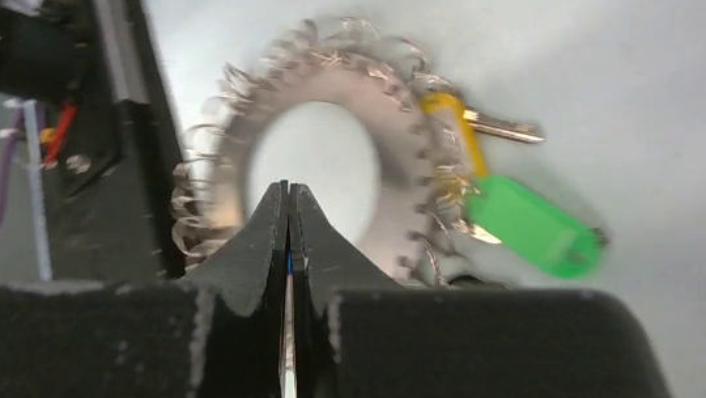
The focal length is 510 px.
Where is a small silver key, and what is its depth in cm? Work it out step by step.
Pixel: (521, 132)
Endpoints: (463, 117), (543, 138)
Span in pixels = sqrt((543 - 463)^2 + (138 - 117)^2) = 83 px
True span: about 3.2 cm
Distance from the camera = focal length * true span / span in pixels = 510 * 3.2 / 83 = 19.7 cm
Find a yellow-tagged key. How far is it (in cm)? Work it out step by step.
Pixel: (446, 108)
Endpoints: (434, 93), (486, 167)
Span in pixels = sqrt((486 - 434)^2 + (167 - 93)^2) = 90 px
True span: about 3.9 cm
Distance from the camera = focal length * true span / span in pixels = 510 * 3.9 / 90 = 22.1 cm
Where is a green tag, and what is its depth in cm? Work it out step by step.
Pixel: (565, 248)
Endpoints: (518, 252), (548, 203)
Span in pixels = sqrt((548 - 518)^2 + (252 - 203)^2) = 57 px
True span: about 2.2 cm
Distance from the camera = focal length * true span / span in pixels = 510 * 2.2 / 57 = 19.7 cm
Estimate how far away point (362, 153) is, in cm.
24.8
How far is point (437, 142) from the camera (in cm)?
22.6
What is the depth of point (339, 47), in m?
0.267
